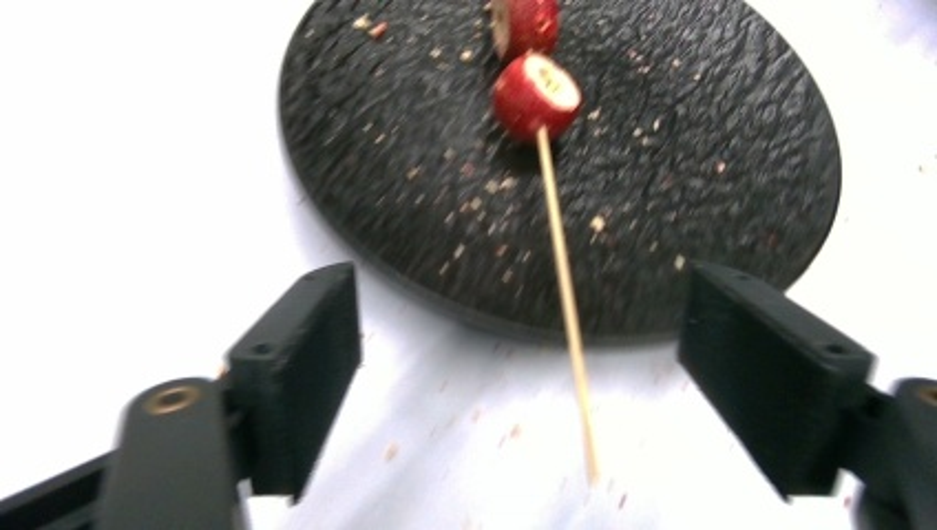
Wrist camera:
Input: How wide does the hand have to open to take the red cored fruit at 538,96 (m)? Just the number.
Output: 0.031
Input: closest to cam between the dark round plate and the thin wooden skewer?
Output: thin wooden skewer
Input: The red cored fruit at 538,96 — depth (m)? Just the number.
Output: 0.170
